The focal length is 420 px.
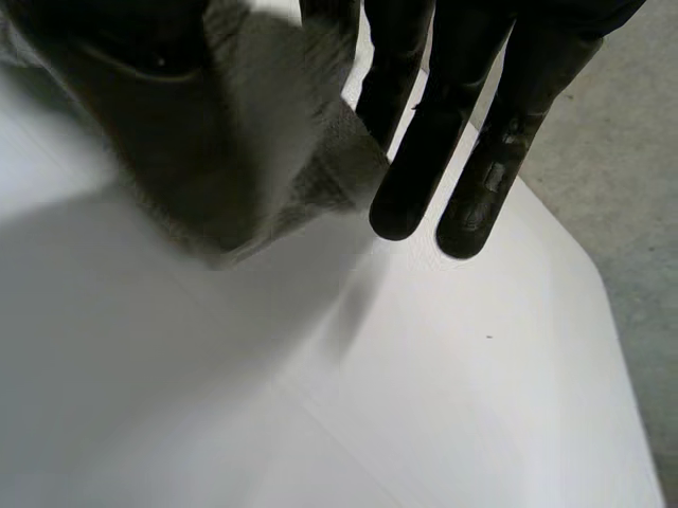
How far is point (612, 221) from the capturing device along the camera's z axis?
579 millimetres

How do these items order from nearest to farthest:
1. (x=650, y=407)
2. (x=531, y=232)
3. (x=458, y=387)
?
(x=458, y=387) < (x=531, y=232) < (x=650, y=407)

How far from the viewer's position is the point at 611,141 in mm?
536

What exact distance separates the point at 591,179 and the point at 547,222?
0.09 meters

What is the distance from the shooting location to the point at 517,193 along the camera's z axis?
53.8 centimetres

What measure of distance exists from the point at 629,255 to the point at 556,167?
0.17 m

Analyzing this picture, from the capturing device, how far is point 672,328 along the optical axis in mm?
611

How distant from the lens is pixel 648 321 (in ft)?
2.03

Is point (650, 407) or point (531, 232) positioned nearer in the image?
point (531, 232)

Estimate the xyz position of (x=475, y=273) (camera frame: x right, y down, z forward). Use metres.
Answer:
(0.104, 0.017, 0.309)

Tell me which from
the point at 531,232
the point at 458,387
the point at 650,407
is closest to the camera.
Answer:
the point at 458,387

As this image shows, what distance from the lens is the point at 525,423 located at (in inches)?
9.48

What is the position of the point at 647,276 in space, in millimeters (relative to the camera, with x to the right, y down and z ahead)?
(448, 38, 592)

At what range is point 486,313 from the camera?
0.926 feet

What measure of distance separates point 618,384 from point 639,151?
0.31m

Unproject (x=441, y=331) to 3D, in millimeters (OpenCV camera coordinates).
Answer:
(59, 46, 234)

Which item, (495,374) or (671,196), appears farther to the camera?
(671,196)

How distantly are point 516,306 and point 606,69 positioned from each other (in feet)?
1.23

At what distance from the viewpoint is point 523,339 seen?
0.986 feet

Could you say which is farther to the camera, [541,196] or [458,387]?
[541,196]

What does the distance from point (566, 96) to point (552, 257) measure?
0.22 meters

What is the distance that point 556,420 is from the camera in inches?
10.62
